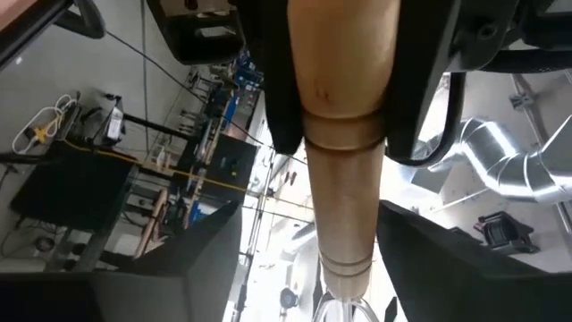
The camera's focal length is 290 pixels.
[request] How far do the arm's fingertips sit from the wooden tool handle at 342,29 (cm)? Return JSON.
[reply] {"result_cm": 7.8}
